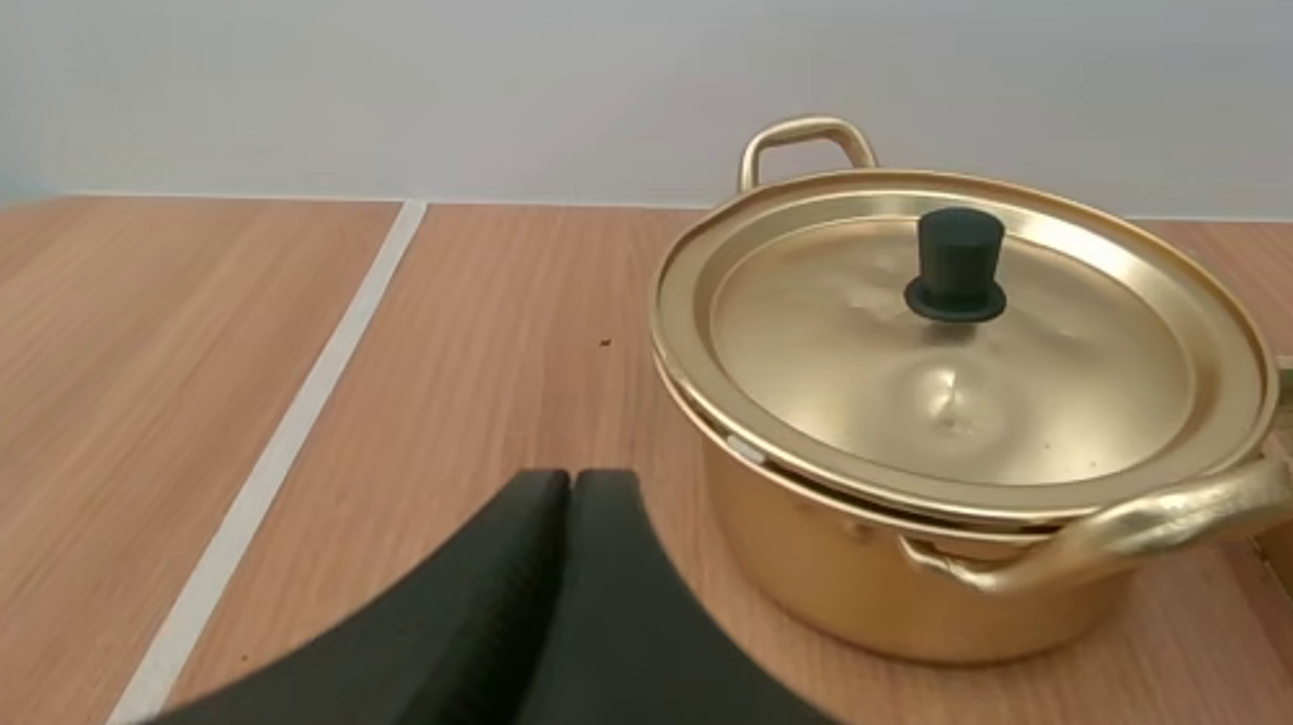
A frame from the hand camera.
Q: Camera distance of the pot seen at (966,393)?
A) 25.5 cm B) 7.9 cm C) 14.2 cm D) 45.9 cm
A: A
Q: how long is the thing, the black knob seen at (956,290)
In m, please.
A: 0.031 m
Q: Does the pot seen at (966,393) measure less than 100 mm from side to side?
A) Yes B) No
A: B
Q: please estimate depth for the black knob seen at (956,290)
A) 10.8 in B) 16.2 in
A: A
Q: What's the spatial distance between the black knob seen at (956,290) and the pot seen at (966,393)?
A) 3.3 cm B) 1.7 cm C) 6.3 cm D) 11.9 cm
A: A
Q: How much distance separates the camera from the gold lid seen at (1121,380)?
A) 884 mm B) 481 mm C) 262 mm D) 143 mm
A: C
